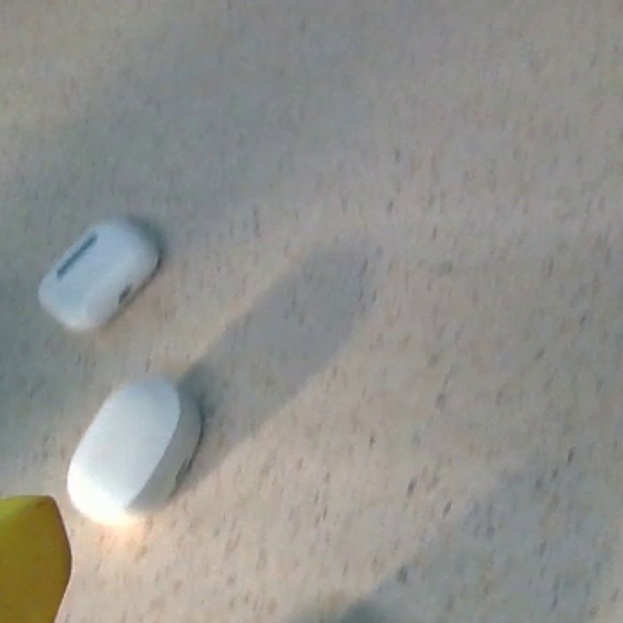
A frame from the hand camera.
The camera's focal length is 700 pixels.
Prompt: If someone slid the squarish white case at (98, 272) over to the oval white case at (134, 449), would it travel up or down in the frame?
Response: down

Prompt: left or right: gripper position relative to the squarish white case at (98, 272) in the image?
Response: right

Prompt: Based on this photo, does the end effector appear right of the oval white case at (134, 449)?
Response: yes

